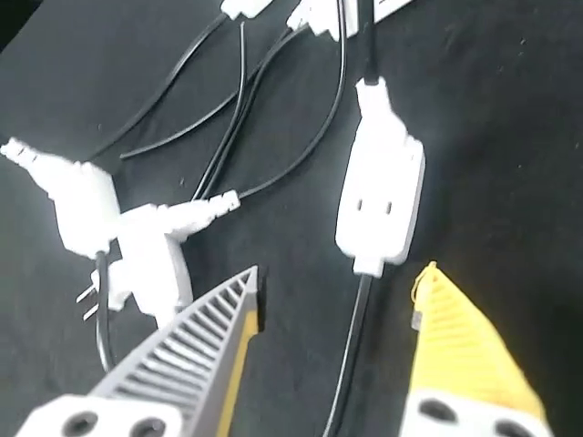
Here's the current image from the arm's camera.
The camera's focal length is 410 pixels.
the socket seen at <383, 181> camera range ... 6.4 in
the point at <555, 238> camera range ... 6.1 in
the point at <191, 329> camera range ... 4.0 in
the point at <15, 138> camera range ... 12.2 in
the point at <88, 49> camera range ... 12.1 in
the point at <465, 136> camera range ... 7.0 in
